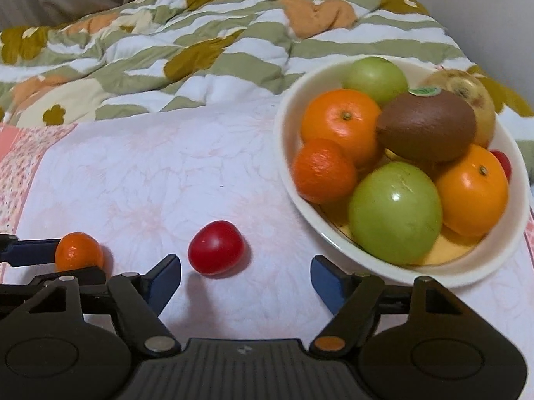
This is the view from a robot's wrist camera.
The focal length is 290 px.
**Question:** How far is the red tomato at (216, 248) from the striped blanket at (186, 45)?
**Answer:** 669 millimeters

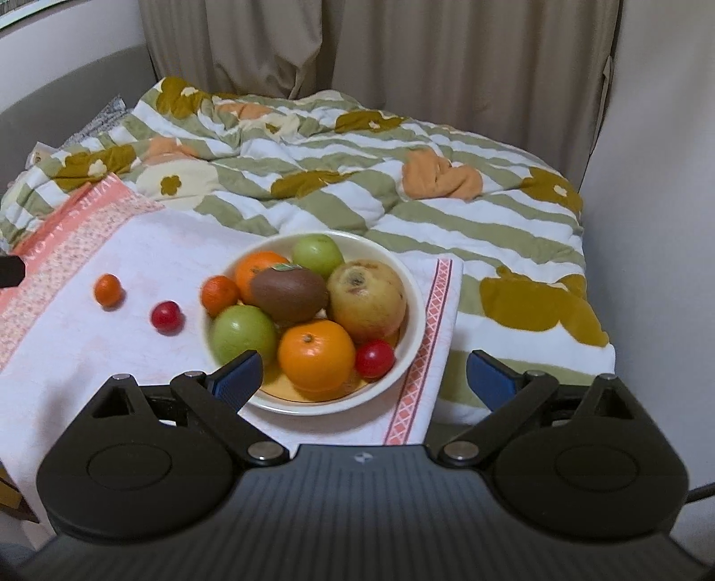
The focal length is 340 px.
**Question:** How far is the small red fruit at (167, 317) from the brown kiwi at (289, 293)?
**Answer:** 145 millimeters

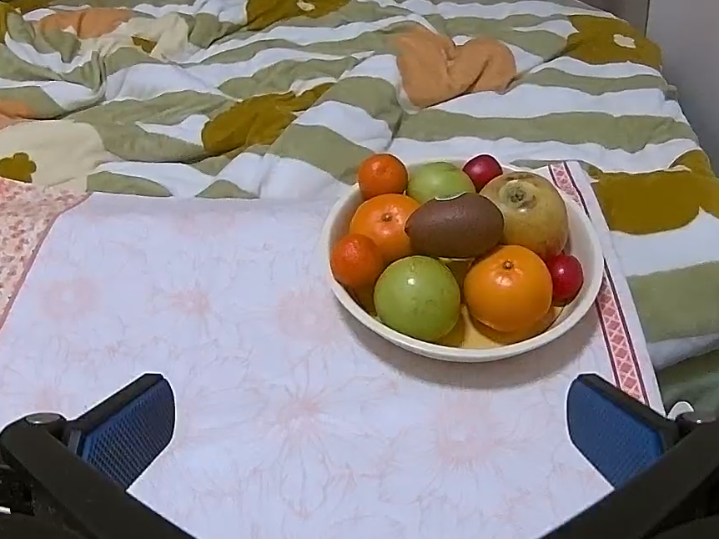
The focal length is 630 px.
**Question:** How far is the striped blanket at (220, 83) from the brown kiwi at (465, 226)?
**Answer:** 777 millimeters

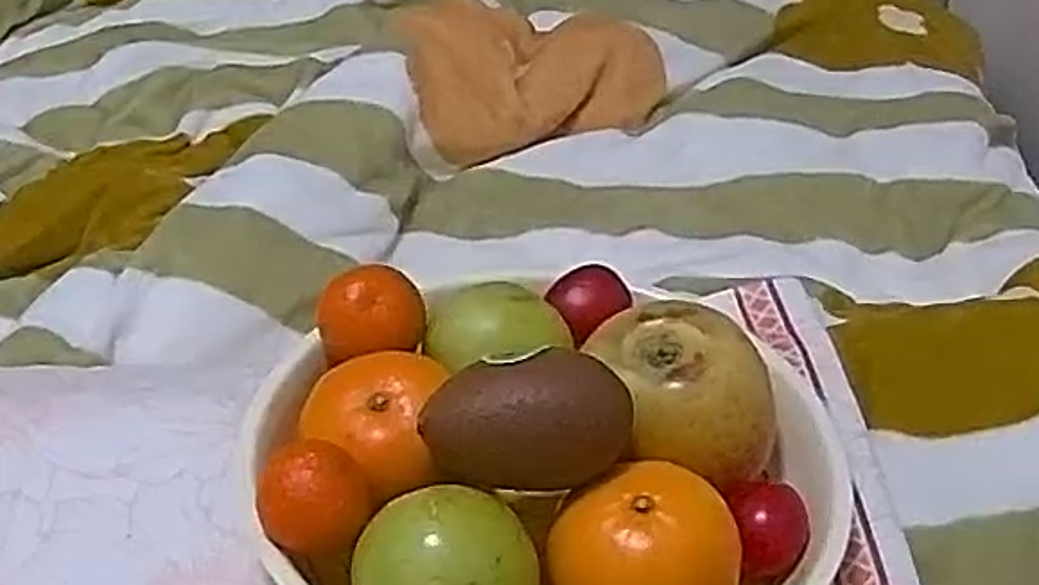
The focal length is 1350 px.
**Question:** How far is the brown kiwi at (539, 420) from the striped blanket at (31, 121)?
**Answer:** 765 millimeters

